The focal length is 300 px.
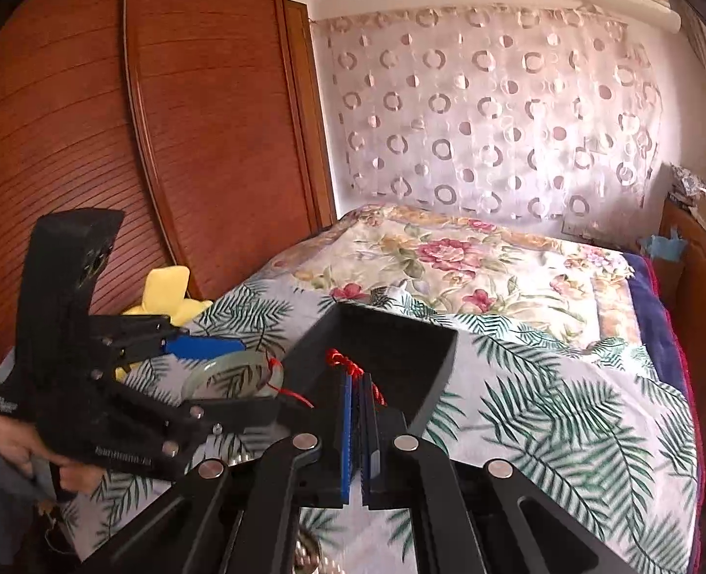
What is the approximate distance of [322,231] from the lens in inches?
54.62

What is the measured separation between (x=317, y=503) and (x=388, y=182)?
7.384ft

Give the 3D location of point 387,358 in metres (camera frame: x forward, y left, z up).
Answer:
(0.291, -0.034, -0.071)

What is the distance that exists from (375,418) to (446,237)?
121.8cm

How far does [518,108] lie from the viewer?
4.566 ft

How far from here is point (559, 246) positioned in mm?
1043

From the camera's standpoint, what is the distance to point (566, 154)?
4.499 ft

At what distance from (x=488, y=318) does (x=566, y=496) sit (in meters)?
0.579

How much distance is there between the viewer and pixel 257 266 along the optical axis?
1174 mm

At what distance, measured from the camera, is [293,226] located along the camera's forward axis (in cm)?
132.4

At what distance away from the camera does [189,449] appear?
0.100 metres

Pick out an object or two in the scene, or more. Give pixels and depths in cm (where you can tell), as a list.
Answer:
- bangle [232,363]
- cord [341,359]
- box [390,350]: 28.7 cm

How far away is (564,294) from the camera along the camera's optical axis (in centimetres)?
79.3

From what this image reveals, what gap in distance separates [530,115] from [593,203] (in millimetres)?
672

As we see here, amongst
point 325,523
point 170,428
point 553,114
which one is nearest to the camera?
point 170,428

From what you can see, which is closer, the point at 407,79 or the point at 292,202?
the point at 292,202

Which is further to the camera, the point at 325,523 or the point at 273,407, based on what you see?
the point at 325,523

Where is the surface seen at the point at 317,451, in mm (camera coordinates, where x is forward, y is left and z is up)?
(72, 10, -44)
